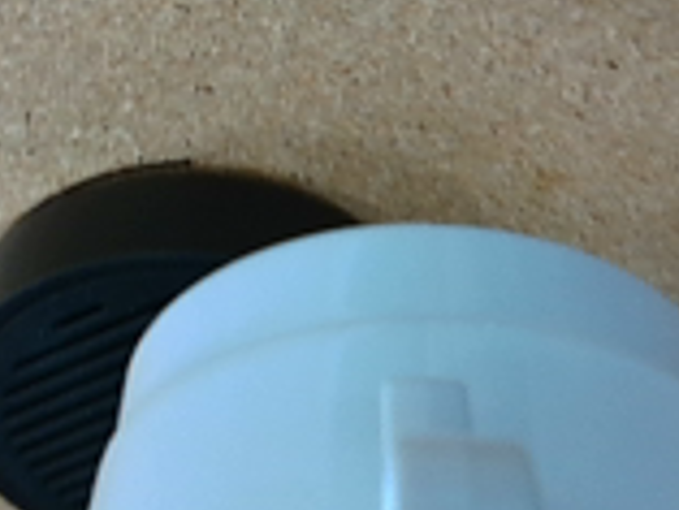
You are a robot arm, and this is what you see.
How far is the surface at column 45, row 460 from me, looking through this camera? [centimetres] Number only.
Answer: 33.6
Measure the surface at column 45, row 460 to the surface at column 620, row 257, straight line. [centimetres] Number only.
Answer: 15.4
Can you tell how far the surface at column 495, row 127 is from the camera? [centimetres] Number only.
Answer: 30.1
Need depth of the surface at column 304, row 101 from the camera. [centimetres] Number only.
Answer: 29.6
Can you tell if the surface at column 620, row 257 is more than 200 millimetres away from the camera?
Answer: Yes
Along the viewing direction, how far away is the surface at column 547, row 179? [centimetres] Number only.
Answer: 31.3
